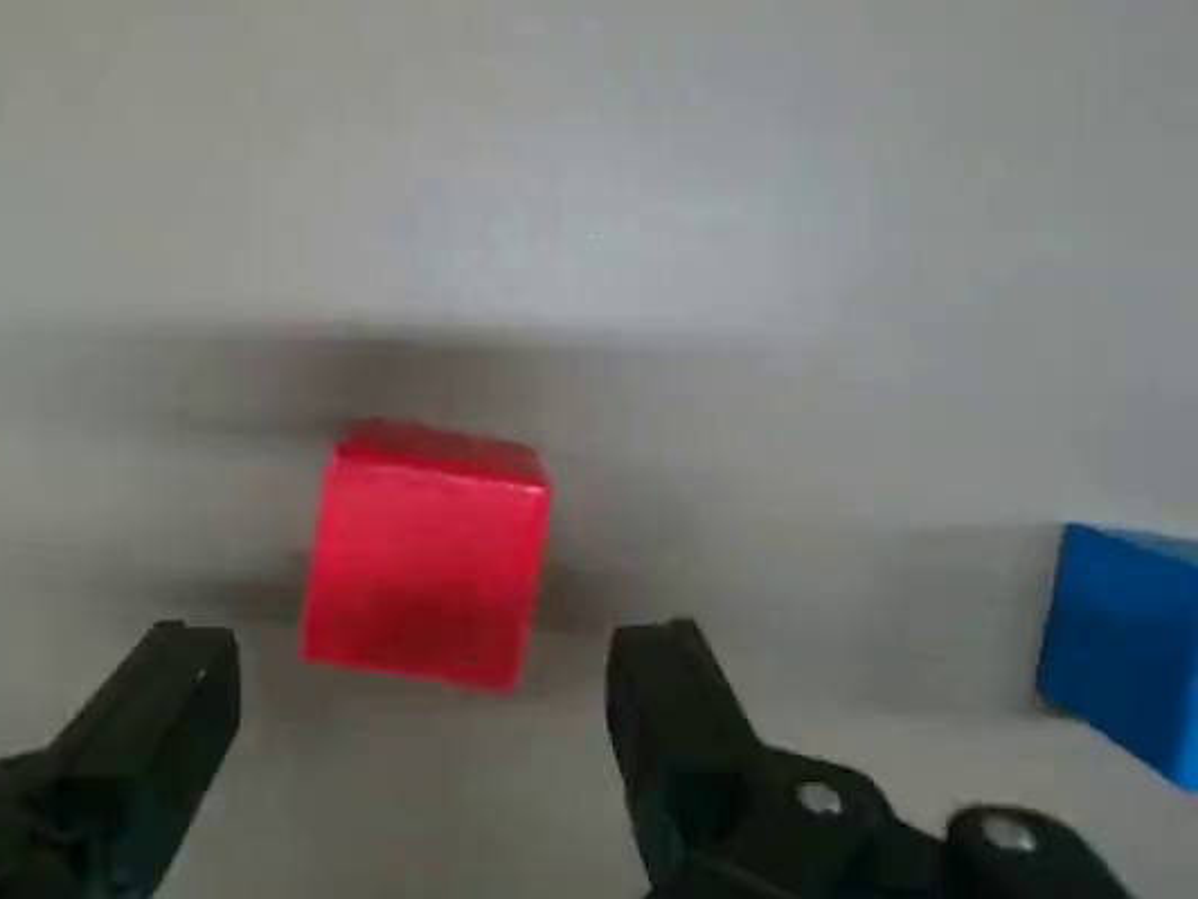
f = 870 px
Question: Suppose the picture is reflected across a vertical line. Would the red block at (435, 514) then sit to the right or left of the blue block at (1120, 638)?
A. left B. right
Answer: B

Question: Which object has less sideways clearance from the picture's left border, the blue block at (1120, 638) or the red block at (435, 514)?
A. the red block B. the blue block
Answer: A

